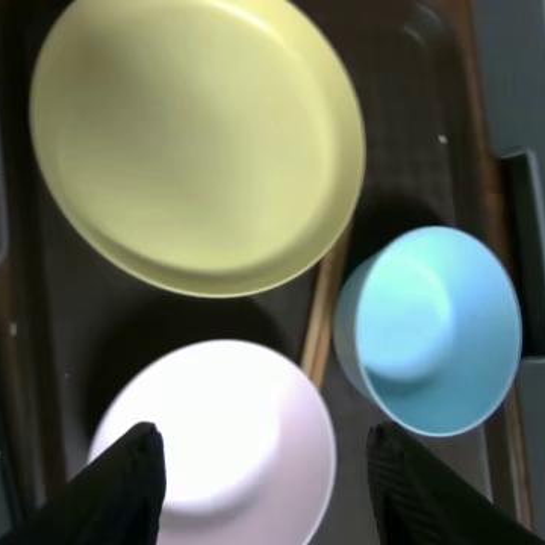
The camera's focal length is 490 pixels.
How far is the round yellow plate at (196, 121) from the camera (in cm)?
27.0
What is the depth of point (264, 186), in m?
0.294
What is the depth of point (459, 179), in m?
0.354
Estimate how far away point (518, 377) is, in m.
0.360
